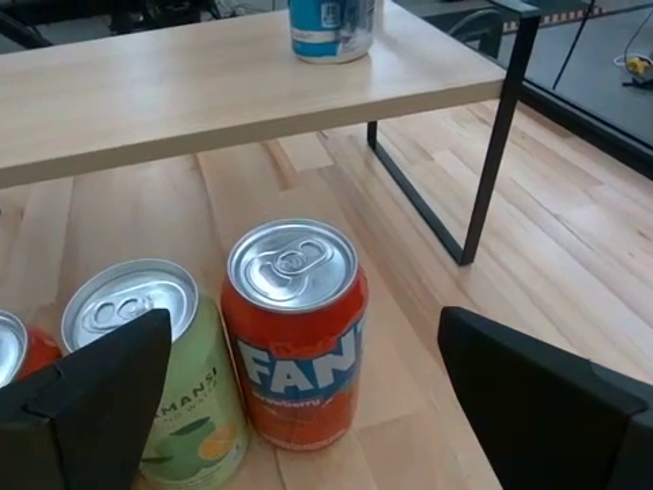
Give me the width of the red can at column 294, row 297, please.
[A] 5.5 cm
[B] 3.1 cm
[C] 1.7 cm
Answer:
A
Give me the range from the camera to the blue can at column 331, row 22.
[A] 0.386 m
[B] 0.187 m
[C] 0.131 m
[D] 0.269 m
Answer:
D
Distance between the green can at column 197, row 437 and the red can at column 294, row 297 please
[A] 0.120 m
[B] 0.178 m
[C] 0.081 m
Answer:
C
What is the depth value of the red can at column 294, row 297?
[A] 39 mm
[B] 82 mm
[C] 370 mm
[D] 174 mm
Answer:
D
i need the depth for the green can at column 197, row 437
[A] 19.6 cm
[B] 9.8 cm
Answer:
A
